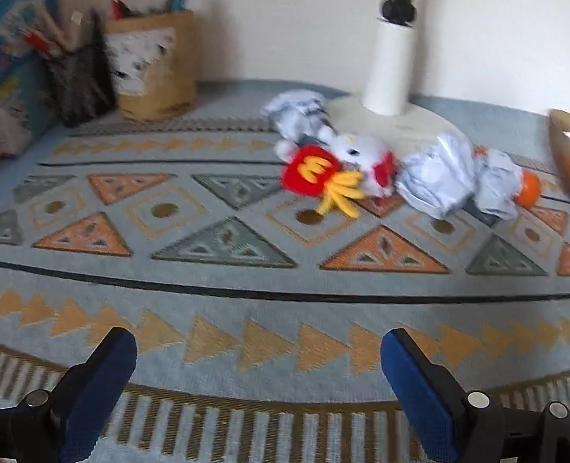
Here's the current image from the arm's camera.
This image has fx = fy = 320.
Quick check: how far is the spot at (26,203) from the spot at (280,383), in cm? Roughly 25.7 centimeters in a straight line.
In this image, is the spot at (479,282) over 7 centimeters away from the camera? Yes
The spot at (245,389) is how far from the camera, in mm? Close to 132 millimeters.
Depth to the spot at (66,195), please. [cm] 22.5 centimeters from the camera.
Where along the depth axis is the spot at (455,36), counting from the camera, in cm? Close to 31.7 centimeters.
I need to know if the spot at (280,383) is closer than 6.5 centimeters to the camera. No
